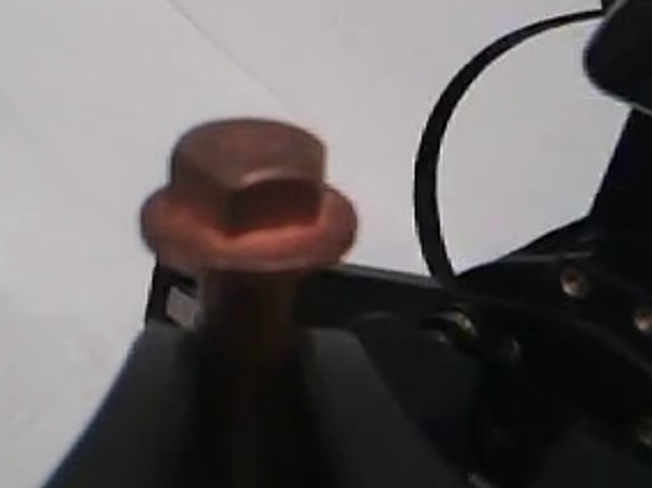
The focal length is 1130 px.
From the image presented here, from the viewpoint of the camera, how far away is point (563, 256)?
0.706 feet

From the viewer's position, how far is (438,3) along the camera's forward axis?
736 millimetres

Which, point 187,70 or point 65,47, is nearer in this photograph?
point 65,47

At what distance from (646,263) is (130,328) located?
1.059 ft

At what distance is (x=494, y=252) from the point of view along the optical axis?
78.0cm

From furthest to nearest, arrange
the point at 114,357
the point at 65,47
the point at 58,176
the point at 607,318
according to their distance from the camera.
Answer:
1. the point at 65,47
2. the point at 58,176
3. the point at 114,357
4. the point at 607,318

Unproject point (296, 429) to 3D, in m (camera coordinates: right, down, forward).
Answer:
(-0.003, 0.016, 0.105)

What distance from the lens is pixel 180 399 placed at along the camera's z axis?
0.100m

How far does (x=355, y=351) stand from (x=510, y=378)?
9.8 cm

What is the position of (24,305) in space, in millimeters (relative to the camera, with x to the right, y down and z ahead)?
(-125, 26, 470)

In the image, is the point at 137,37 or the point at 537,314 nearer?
the point at 537,314

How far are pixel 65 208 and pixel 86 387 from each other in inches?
4.42

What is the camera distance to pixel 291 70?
788 millimetres

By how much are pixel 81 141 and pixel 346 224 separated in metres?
0.505

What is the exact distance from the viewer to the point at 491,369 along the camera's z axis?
8.17 inches

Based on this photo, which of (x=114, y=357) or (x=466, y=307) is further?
(x=114, y=357)

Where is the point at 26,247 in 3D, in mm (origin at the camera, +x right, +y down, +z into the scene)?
(-132, 2, 497)

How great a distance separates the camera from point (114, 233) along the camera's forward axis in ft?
1.799

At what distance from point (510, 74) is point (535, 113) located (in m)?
0.030

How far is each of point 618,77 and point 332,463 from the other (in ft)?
0.419

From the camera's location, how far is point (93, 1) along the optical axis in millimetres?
727

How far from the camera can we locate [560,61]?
723 mm

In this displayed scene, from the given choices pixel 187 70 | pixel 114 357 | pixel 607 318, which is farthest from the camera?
pixel 187 70
